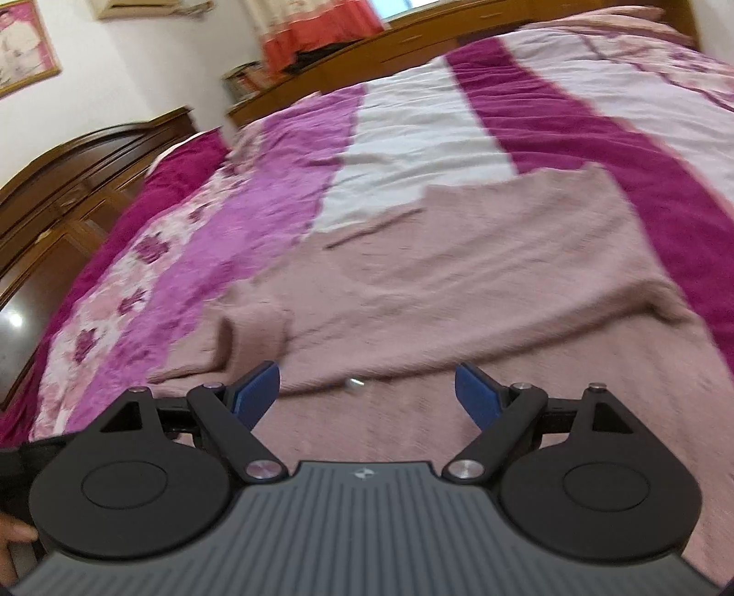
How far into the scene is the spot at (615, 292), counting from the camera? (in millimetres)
about 167 mm
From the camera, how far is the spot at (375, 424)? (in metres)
about 0.196 m
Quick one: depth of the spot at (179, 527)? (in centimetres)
about 3.7 cm
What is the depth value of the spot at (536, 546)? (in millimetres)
about 35 mm
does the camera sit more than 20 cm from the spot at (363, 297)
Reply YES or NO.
YES
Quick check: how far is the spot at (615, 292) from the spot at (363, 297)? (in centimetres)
about 19.7 cm
